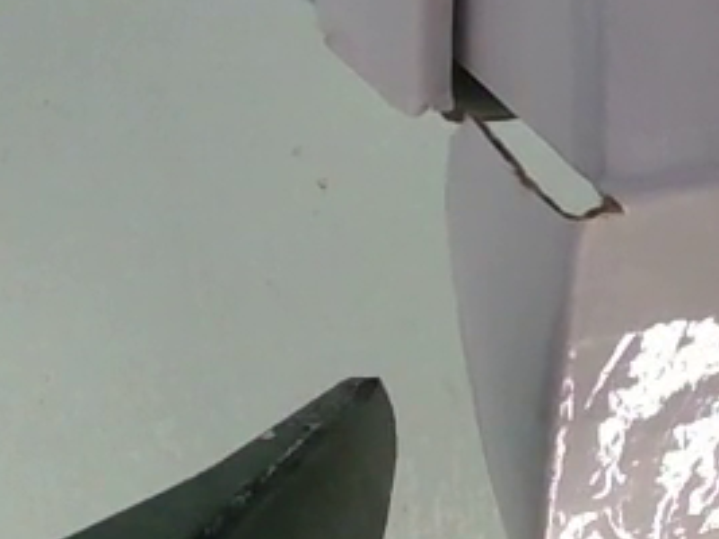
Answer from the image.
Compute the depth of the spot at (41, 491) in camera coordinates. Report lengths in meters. 0.242 m
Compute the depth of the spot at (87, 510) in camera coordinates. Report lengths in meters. 0.246 m
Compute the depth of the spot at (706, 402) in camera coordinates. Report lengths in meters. 0.143 m
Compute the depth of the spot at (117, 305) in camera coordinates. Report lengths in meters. 0.230 m
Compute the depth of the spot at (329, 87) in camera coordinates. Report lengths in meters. 0.223 m
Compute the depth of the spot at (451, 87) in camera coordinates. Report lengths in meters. 0.163 m
